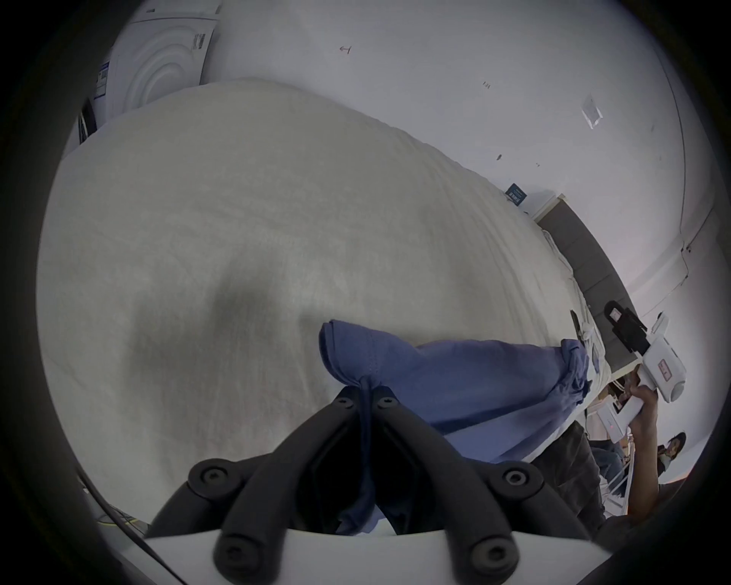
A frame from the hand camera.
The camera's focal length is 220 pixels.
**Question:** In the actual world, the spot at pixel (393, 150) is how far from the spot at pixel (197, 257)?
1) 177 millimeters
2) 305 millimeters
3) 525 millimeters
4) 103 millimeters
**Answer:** 3

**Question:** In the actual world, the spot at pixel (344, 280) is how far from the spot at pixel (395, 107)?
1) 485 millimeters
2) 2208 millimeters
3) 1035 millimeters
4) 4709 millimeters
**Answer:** 3

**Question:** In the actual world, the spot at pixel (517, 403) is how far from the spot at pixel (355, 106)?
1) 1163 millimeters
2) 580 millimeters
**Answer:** 1

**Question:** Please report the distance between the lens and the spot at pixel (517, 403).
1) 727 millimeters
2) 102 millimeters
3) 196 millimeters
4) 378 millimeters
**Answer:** 3

